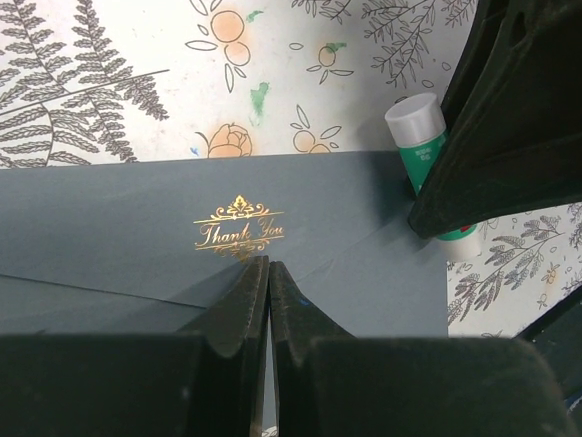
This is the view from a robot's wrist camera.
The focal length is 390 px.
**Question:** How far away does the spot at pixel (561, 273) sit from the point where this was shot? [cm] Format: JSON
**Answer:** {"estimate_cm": 25}

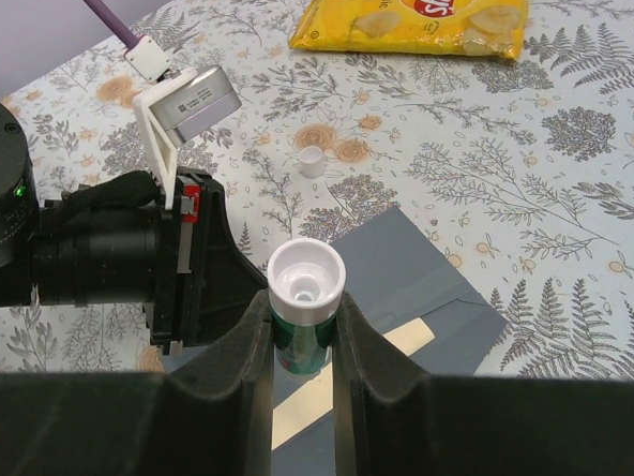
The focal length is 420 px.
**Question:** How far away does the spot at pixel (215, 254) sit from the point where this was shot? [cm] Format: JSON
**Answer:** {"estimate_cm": 25}

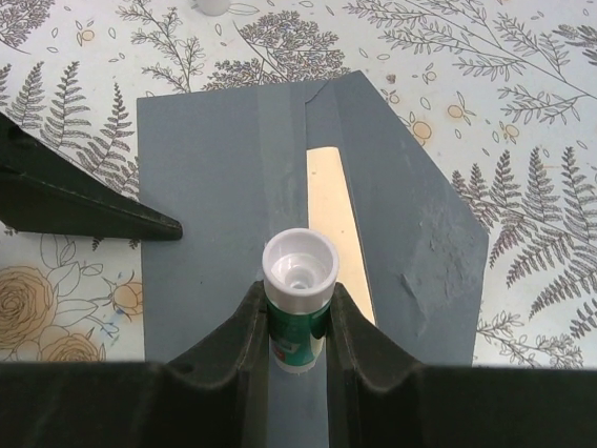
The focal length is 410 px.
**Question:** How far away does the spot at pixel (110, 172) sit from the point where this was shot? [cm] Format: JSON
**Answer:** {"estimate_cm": 22}

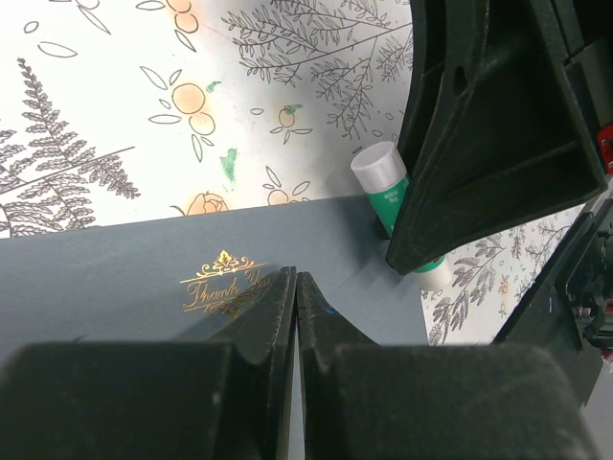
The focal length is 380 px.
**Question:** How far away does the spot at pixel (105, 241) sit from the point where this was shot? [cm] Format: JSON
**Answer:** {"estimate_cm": 12}

